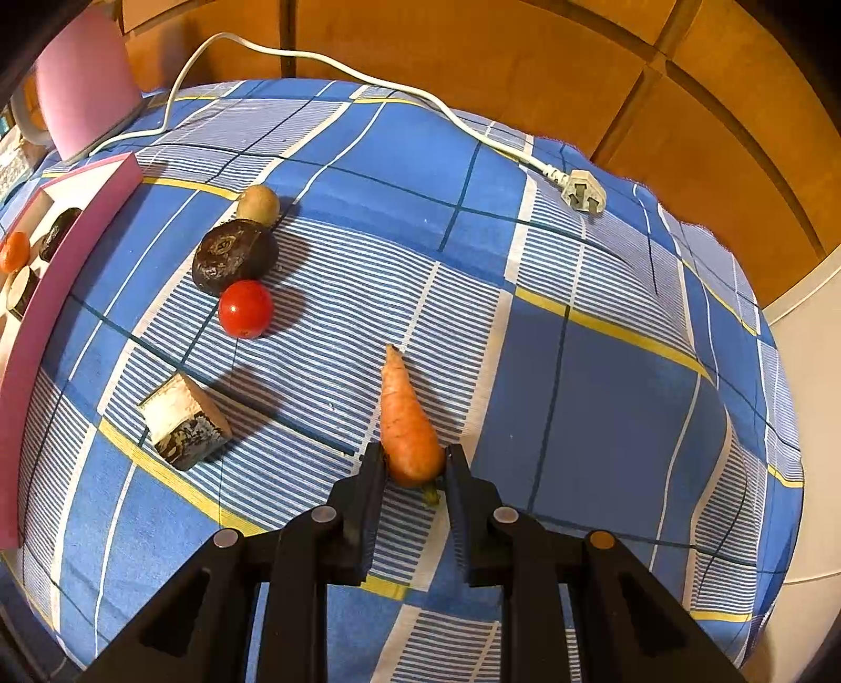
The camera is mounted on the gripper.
- After a horizontal flip of the image, would the orange carrot sit on the left side of the red tomato located at x=246, y=309?
- Yes
- If I drag the orange carrot straight away from the red tomato located at x=246, y=309, which way does it move in the image, right or left?
- Right
- Imagine wiping the image blank with a sideways stroke beginning at the left border. Does the blue checked cloth located at x=605, y=394 vanish ahead of the centre point?
- No
